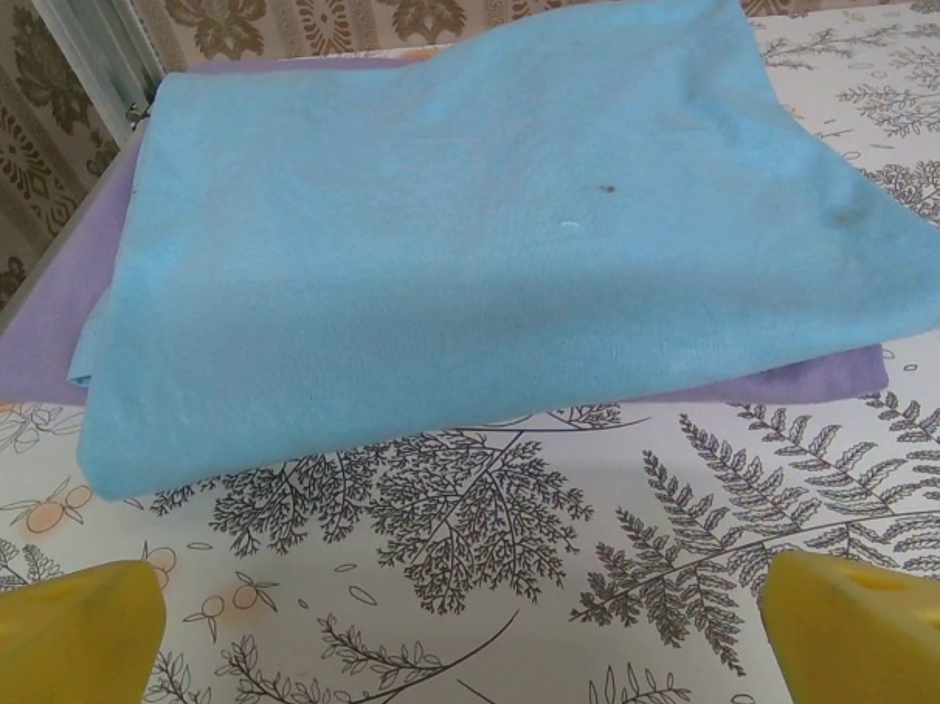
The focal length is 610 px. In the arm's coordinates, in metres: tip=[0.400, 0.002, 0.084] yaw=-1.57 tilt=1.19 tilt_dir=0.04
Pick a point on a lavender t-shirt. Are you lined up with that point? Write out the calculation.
Lavender t-shirt: pixel (39, 323)
Going straight down, the gripper lands at: (490, 695)
Error right in the image ≈ -0.154 m
Error up in the image ≈ 0.119 m
Image right, in the arm's axes = (cos(yaw), sin(yaw)) = (cos(-1.57), sin(-1.57)) = (0.001, -1.000)
Image up, in the arm's axes = (-sin(yaw), cos(yaw)) = (1.000, 0.001)
Move = error right × image right + error up × image up = -0.154 × (0.001, -1.000) + 0.119 × (1.000, 0.001) = (0.119, 0.154) m
New position = tip + move = (0.400, 0.002) + (0.119, 0.154) = (0.519, 0.156) m
Length of the move = √(0.119² + 0.154²) = 0.195 m
Lined up (within 0.02 m)? 0.195 ≥ 0.02, so no
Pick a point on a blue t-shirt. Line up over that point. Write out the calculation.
Blue t-shirt: pixel (475, 224)
Going straight down, the gripper lands at: (490, 695)
Error right in the image ≈ 0.005 m (measured in the arm's xy plane; from this camera angle, the point appears left of the landing spot)
Error up in the image ≈ 0.122 m
Image right, in the arm's axes = (cos(yaw), sin(yaw)) = (cos(-1.57), sin(-1.57)) = (0.001, -1.000)
Image up, in the arm's axes = (-sin(yaw), cos(yaw)) = (1.000, 0.001)
Move = error right × image right + error up × image up = 0.005 × (0.001, -1.000) + 0.122 × (1.000, 0.001) = (0.122, -0.005) m
New position = tip + move = (0.400, 0.002) + (0.122, -0.005) = (0.522, -0.003) m
Length of the move = √(0.122² + (-0.005)²) = 0.122 m
Lined up before the move (within 0.02 m)? 0.122 ≥ 0.02, so no
